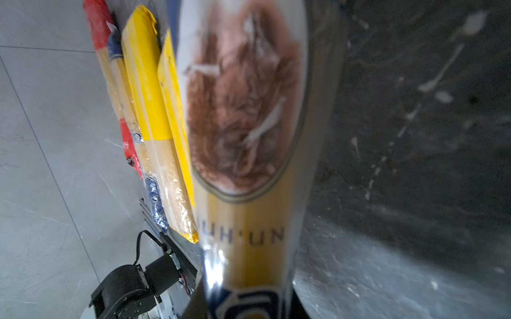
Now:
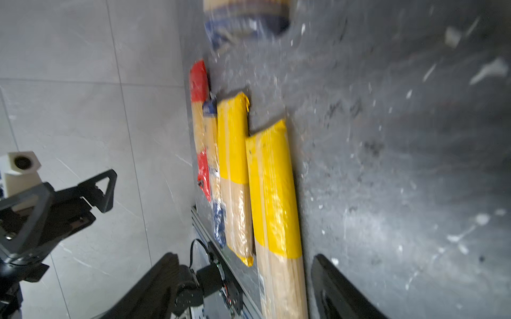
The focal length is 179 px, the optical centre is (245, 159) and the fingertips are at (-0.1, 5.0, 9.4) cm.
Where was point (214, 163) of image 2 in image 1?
[134, 125]
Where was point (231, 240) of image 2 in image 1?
[171, 218]
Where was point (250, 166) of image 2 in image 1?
[166, 105]
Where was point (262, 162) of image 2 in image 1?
[173, 87]
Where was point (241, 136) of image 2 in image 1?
[152, 70]
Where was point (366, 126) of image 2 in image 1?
out of view
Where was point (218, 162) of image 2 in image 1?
[138, 122]
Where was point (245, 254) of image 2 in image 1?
[188, 229]
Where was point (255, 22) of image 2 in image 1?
out of view
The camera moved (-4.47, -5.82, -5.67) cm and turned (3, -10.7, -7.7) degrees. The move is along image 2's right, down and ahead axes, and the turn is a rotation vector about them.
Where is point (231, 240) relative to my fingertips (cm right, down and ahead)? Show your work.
In image 1: (171, 218)
Lens distortion: small
Corrected for the turn = (171, 218) rotated by (-3, 10.7, 7.7) degrees = (199, 217)
Disparity in x = 199 - 231 = -32 px
Pixels from centre = 199 - 245 = -46 px
Depth = (focal length × move right - pixels from centre × move ahead) / disparity = (179 × (-4.47) - (-46) × (-5.67)) / (-32) = (-800.13 - 260.82) / (-32) = -1060.95 / (-32) = 33.2 cm
Right of the camera ≈ -2.5 cm
Down from the camera ≈ 14.0 cm
From the fingertips = (right, down, depth) - fingertips = (-2.5, 14.0, 33.2) - (-0.1, 5.0, 9.4) = (-2.4, 9.0, 23.8) cm
Would the fingertips close on that exact spot? no
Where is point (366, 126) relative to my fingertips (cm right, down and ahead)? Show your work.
In image 1: out of view, so can't triangulate
Depth ≈ 13.9 cm
Right of the camera ≈ 9.5 cm
Down from the camera ≈ -2.4 cm
From the fingertips = (right, down, depth) - fingertips = (9.5, -2.4, 13.9) - (-0.1, 5.0, 9.4) = (9.6, -7.4, 4.5) cm
Would the fingertips close on that exact spot? no
